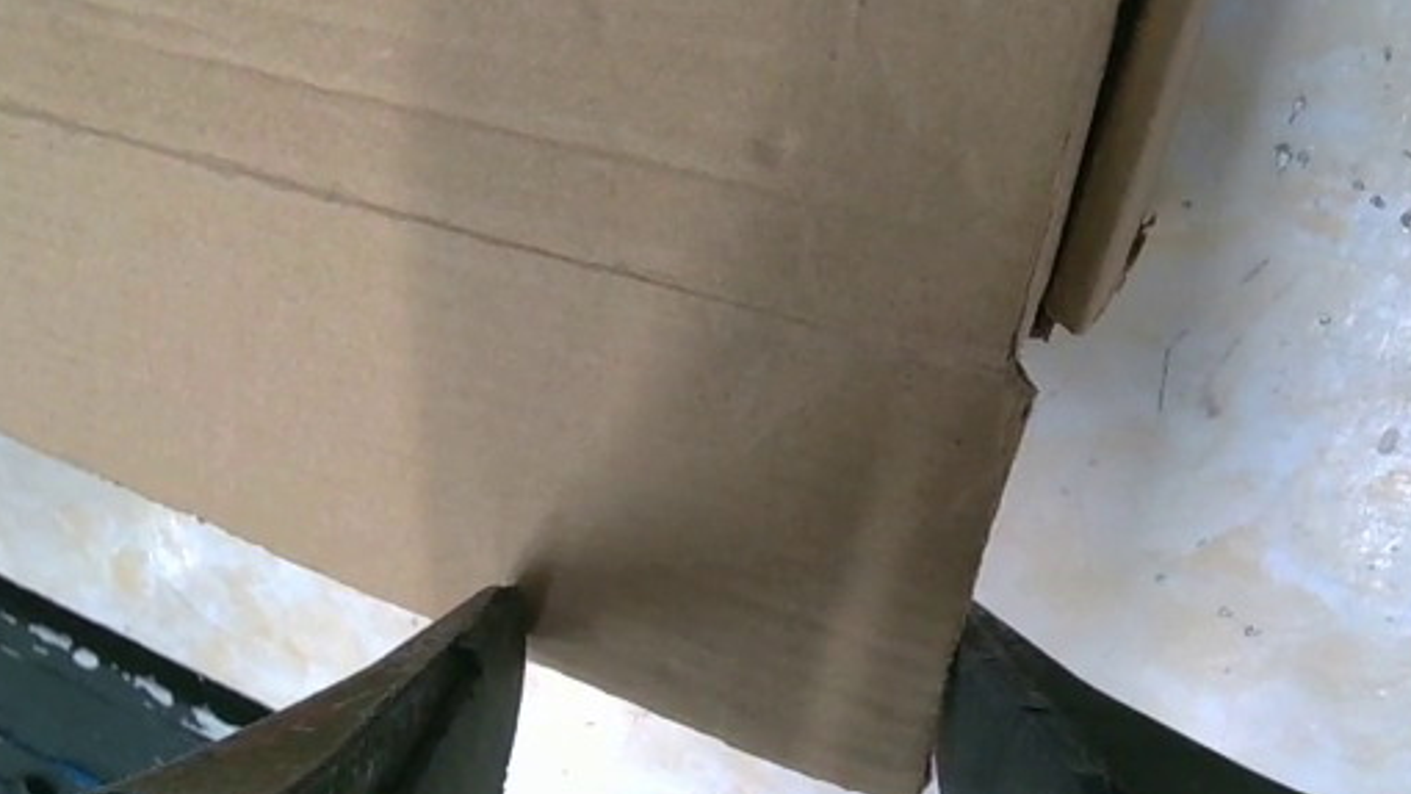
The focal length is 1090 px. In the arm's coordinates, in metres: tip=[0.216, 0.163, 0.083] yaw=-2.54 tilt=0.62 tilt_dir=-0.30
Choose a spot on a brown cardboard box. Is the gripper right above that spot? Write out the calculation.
Brown cardboard box: pixel (466, 195)
Where the gripper would land: (711, 615)
Error right in the image ≈ -0.028 m
Error up in the image ≈ 0.056 m
Image right, in the arm's axes = (cos(yaw), sin(yaw)) = (cos(-2.54), sin(-2.54)) = (-0.824, -0.566)
Image up, in the arm's axes = (-sin(yaw), cos(yaw)) = (0.566, -0.824)
Move = error right * image right + error up * image up = -0.028 * (-0.824, -0.566) + 0.056 * (0.566, -0.824) = (0.055, -0.030) m
New position = tip + move = (0.216, 0.163) + (0.055, -0.030) = (0.271, 0.133) m
Distance to move = sqrt(0.055^2 + (-0.030)^2) = 0.063 m
Lined up (within 0.02 m)? 0.063 >= 0.02, so no
